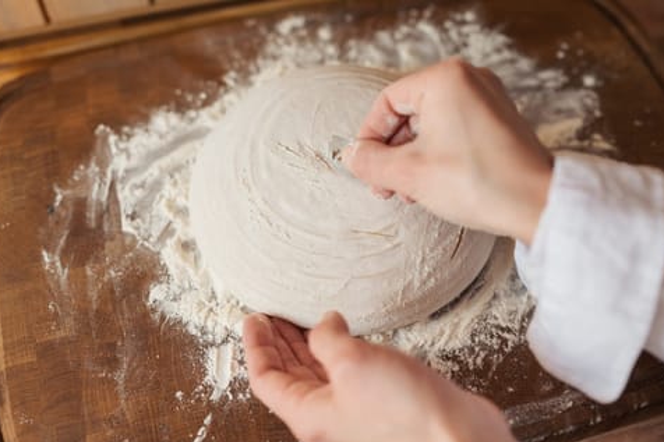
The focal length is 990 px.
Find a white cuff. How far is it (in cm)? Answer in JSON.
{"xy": [597, 269], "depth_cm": 59.0}
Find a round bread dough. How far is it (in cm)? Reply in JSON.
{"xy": [318, 214], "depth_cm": 69.9}
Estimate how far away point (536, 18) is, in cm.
90.6
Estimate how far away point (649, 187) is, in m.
0.60
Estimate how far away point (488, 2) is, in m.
0.92
